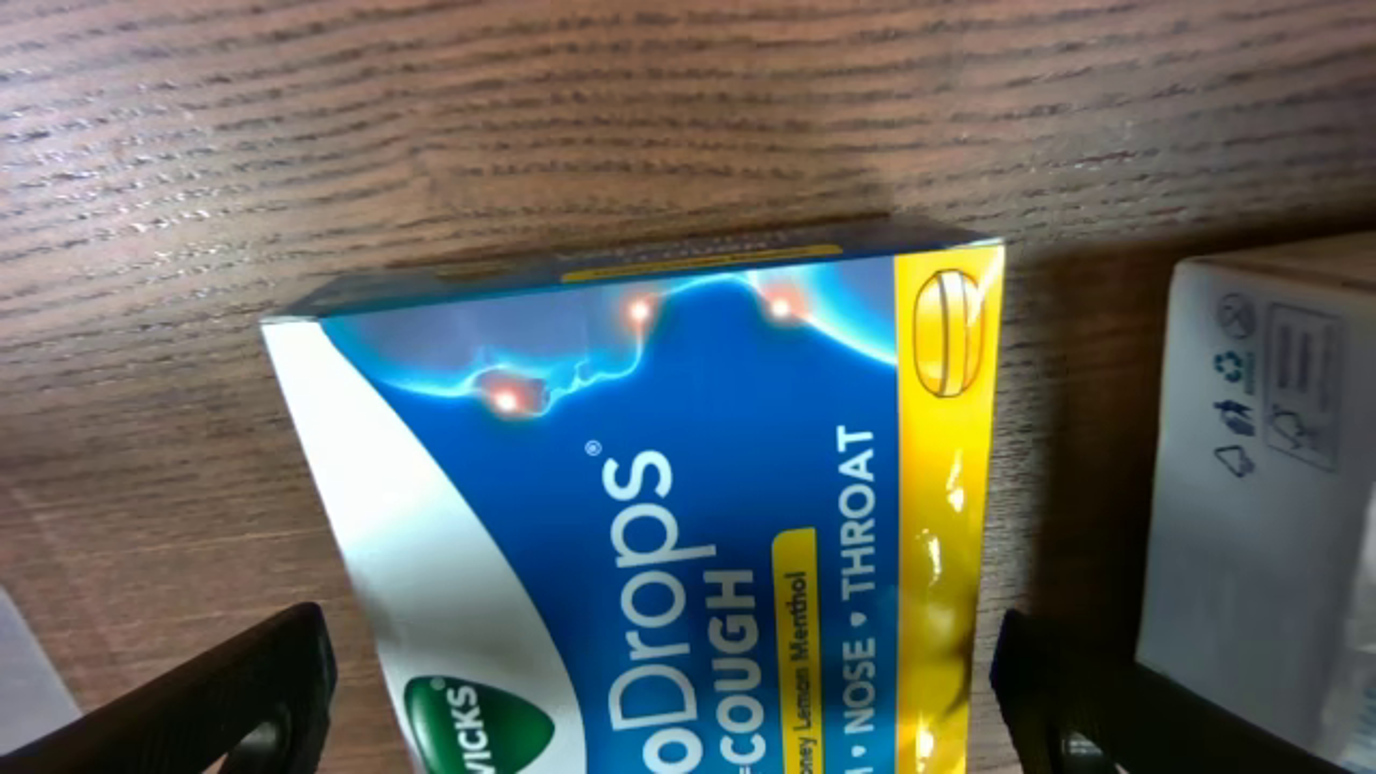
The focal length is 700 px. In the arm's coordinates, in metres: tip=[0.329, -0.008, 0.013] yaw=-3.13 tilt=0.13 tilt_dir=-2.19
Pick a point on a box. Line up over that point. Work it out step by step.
Box: pixel (648, 439)
Where the gripper would land: (680, 640)
Offset right in the image ≈ -0.005 m
Offset up in the image ≈ 0.032 m
Image right, in the arm's axes = (cos(yaw), sin(yaw)) = (cos(-3.13), sin(-3.13)) = (-1.000, -0.012)
Image up, in the arm's axes = (-sin(yaw), cos(yaw)) = (0.012, -1.000)
Move = offset right × image right + offset up × image up = -0.005 × (-1.000, -0.012) + 0.032 × (0.012, -1.000) = (0.005, -0.032) m
Goal = tip + move = (0.329, -0.008) + (0.005, -0.032) = (0.334, -0.040) m
Distance to move = √(0.005² + (-0.032)²) = 0.032 m
Lined up before moving (within 0.02 m)? 0.032 ≥ 0.02, so no
